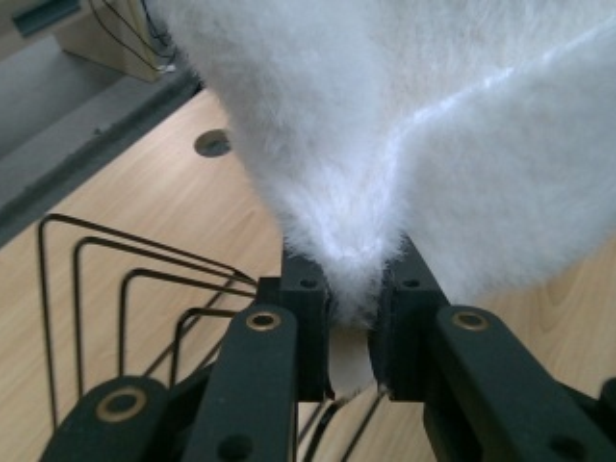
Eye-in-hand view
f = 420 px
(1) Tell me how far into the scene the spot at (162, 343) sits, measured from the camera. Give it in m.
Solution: Roughly 0.332 meters.
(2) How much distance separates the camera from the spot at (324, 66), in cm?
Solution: Roughly 8.1 centimeters.
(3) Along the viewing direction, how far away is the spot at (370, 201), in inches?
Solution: Roughly 3.6 inches.
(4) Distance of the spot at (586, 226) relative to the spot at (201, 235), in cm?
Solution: Roughly 33.5 centimeters.
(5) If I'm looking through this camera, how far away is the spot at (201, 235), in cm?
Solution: Roughly 40.0 centimeters.
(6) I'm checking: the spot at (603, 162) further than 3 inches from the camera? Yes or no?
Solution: Yes.
